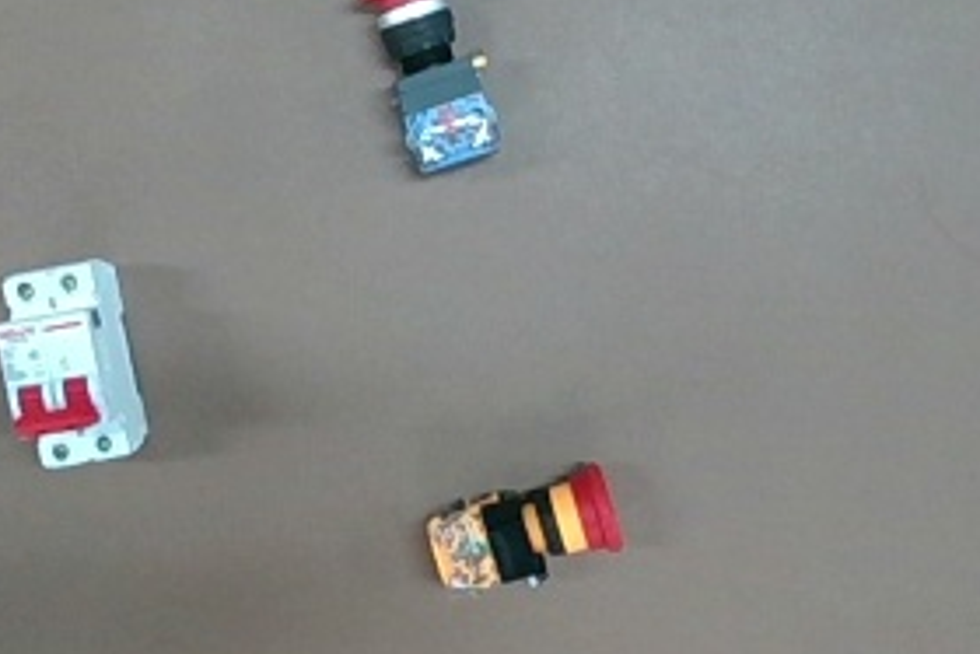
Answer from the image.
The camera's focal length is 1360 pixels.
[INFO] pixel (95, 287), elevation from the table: 39 millimeters
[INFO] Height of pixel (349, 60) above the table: 0 millimeters
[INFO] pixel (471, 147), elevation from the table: 25 millimeters
